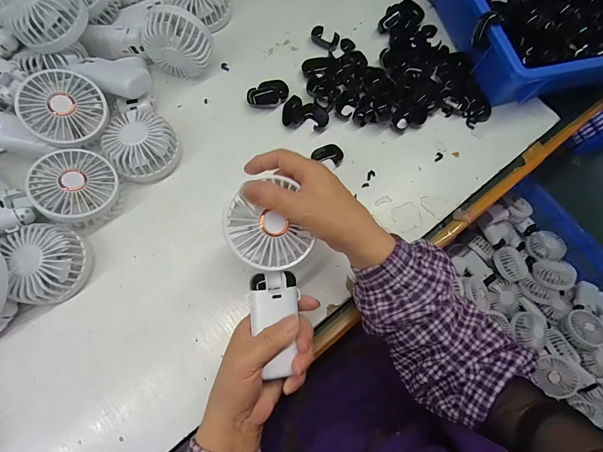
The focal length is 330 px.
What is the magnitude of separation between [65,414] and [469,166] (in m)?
0.571

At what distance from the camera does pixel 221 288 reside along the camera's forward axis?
39.0 centimetres

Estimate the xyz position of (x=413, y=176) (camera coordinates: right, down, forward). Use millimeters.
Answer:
(153, -68, 454)

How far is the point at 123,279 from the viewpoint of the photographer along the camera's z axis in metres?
0.389

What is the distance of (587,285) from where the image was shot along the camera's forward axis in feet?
2.954

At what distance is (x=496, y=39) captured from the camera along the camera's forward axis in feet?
1.418

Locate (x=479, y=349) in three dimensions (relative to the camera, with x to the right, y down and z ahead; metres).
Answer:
(0.168, 0.116, 0.311)

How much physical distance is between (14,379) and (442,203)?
21.16 inches

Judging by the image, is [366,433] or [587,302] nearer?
[366,433]

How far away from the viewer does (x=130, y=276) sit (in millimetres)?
390

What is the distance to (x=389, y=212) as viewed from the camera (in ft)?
1.428

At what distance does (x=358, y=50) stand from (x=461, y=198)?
268 millimetres

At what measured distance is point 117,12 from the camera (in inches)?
18.29

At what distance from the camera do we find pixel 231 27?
51.5 cm

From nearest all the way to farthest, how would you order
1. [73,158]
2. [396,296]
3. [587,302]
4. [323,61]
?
[396,296] → [73,158] → [323,61] → [587,302]

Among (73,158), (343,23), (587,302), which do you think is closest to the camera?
(73,158)

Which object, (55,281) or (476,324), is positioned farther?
(55,281)

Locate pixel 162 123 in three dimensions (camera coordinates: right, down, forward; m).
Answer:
(-0.176, -0.130, 0.416)

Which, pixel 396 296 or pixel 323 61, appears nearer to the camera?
pixel 396 296

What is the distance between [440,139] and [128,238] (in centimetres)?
44.1

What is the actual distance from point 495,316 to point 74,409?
2.892 ft

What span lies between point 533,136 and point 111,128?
58.3 cm

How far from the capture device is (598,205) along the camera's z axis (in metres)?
1.447
